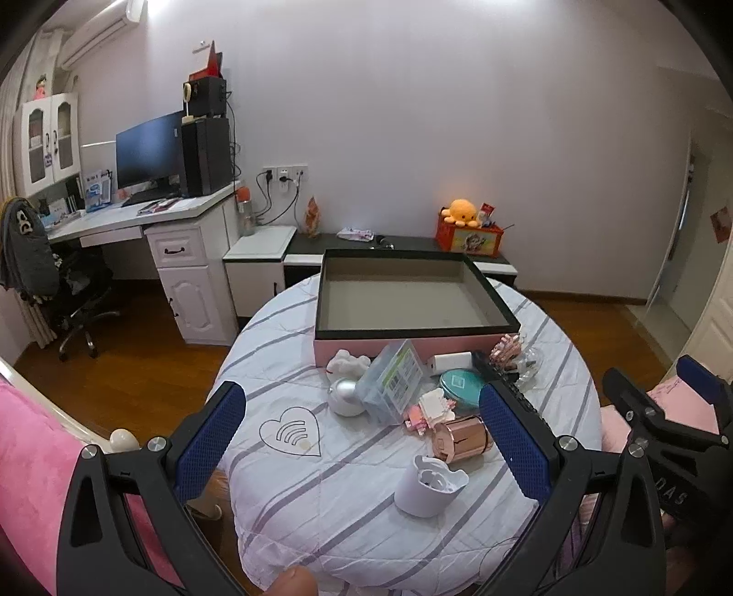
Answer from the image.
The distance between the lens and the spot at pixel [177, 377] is 1151 millimetres.
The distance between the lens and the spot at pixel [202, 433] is 71 millimetres.
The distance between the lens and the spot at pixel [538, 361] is 356 millimetres.
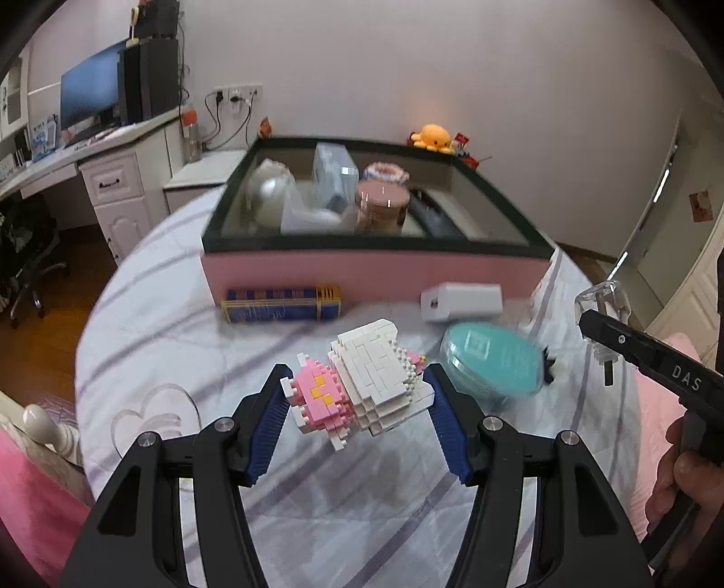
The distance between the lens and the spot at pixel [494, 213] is 282 millimetres.
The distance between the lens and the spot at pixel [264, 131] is 1049 millimetres.
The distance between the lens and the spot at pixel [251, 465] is 64 millimetres.
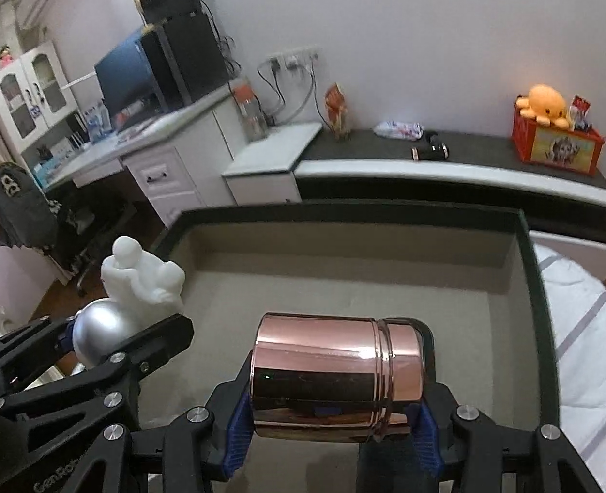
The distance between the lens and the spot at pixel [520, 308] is 143 millimetres.
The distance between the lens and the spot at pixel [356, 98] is 1113 millimetres.
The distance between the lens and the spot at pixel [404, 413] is 79 millimetres.
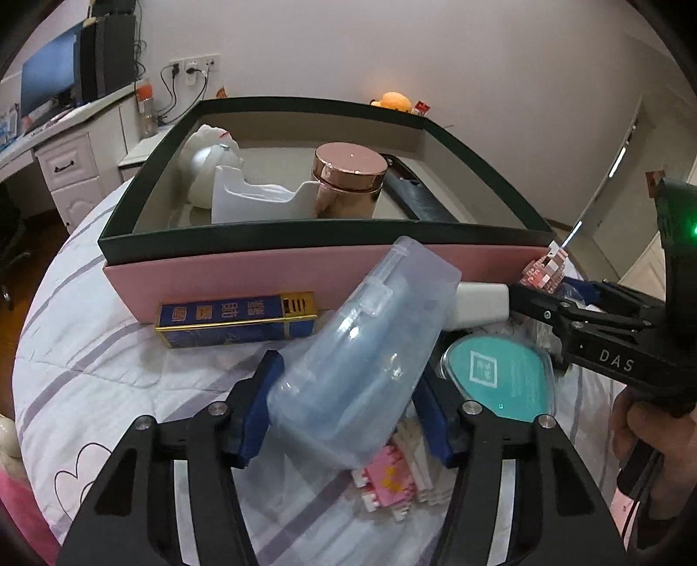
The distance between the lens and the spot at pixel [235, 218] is 116 millimetres.
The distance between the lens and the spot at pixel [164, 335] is 105 millimetres.
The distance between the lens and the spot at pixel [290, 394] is 71 millimetres.
